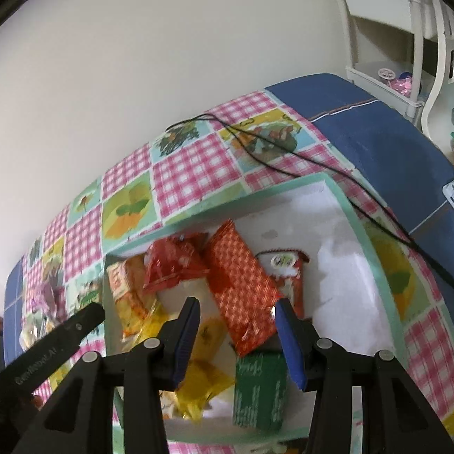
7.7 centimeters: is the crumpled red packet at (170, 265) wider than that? Nope
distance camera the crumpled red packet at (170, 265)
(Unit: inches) 7.4 inches
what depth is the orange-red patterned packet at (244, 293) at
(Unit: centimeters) 17.7 centimeters
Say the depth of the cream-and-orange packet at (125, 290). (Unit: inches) 8.0 inches
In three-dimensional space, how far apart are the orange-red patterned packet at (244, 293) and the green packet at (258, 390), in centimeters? 8.4 centimeters
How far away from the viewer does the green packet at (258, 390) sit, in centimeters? 14.3 centimeters
